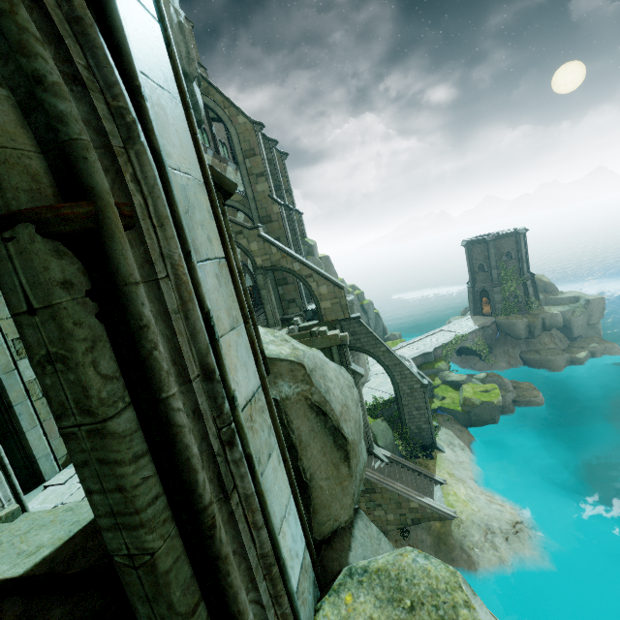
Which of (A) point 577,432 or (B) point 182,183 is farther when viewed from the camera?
(A) point 577,432

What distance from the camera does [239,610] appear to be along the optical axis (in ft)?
5.63

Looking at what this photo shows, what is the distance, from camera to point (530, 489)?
20703mm

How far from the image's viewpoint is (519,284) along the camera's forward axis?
37156 millimetres

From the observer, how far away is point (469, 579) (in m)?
16.0

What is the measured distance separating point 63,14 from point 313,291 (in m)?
21.2

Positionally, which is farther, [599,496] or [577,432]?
[577,432]

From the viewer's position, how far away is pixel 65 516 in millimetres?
3920

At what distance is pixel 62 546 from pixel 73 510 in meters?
1.33

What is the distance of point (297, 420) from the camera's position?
307 centimetres

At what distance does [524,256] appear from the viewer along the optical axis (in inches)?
1444

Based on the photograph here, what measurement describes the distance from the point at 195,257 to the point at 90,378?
2.51ft

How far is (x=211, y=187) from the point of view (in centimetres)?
210

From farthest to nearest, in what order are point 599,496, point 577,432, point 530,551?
point 577,432 > point 599,496 > point 530,551

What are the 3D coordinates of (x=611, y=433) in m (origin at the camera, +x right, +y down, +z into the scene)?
(27.03, 11.06, 27.77)

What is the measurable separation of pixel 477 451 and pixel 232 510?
92.3 ft

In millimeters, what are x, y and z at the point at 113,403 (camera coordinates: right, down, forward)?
(-908, 433, 1435)

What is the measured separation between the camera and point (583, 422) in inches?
1125

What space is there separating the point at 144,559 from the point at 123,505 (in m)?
0.31

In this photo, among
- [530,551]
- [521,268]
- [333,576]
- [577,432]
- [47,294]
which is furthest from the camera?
[521,268]

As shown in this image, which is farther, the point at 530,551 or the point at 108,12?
the point at 530,551

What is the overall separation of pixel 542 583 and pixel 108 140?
23.3 meters

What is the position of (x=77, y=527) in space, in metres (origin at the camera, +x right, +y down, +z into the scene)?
(-2.75, 2.58, 3.68)
